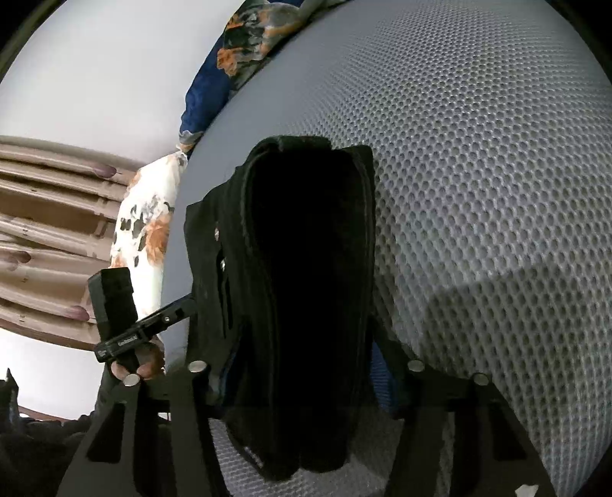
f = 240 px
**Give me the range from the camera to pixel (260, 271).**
It's 102 mm away.

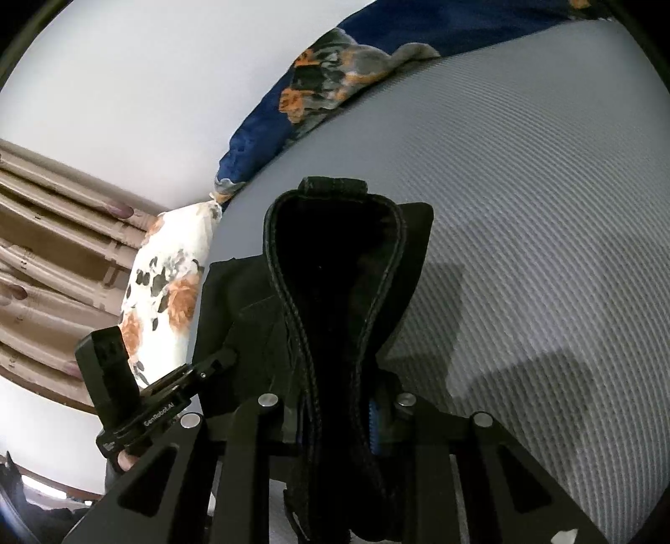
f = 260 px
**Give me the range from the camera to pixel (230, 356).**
It's 224 mm away.

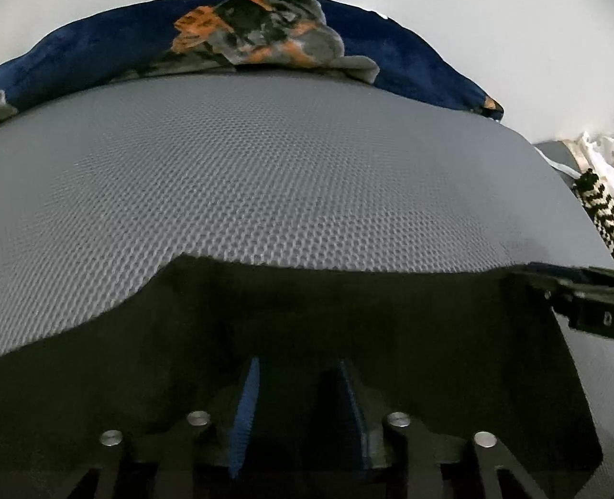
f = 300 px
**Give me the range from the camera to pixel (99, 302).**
It's 136 mm away.

